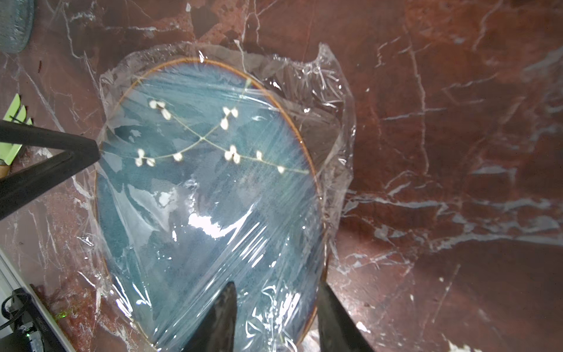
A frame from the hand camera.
The gap from the gripper tips to the plastic wrap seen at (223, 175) is around 8.2 cm.
